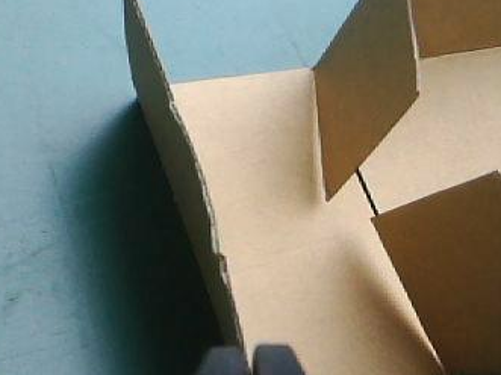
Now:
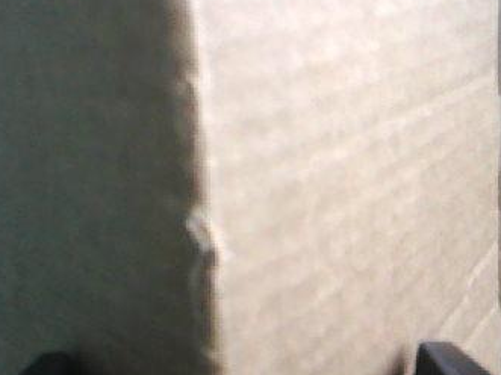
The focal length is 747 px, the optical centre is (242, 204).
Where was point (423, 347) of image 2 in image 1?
on the gripper
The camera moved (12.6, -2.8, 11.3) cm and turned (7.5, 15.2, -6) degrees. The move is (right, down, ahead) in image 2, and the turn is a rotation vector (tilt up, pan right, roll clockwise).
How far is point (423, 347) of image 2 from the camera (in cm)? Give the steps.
Same point in image 1: it moves with the camera, so can't triangulate
Estimated depth: about 11.4 cm
